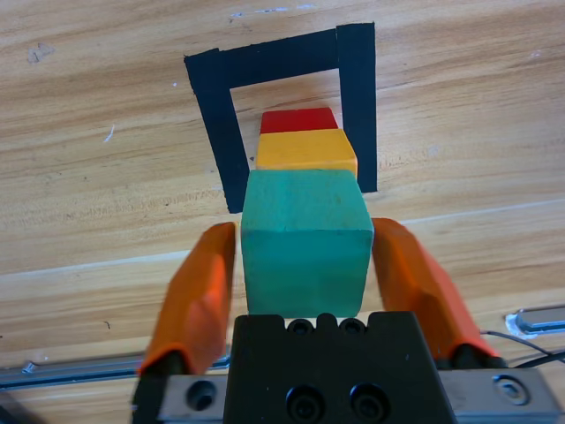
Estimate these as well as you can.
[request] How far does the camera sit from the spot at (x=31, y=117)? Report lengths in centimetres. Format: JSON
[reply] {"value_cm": 20.6}
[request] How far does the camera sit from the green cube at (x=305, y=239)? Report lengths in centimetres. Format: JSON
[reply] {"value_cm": 10.9}
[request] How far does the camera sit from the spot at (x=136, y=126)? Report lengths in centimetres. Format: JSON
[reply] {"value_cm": 20.9}
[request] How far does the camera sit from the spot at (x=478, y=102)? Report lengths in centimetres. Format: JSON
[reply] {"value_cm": 20.2}
